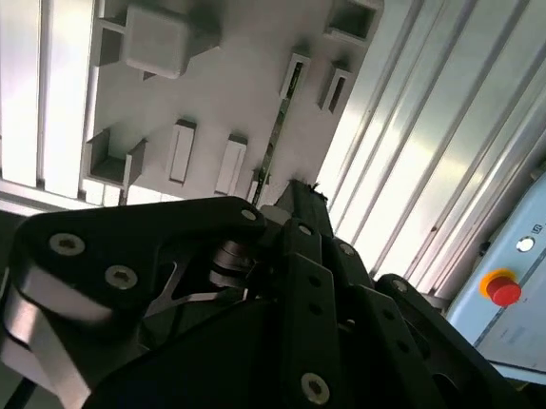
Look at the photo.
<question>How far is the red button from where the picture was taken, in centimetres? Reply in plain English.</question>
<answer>Estimated at 36.4 centimetres.</answer>
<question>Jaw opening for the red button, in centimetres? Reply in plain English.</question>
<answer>roughly 3.1 centimetres</answer>
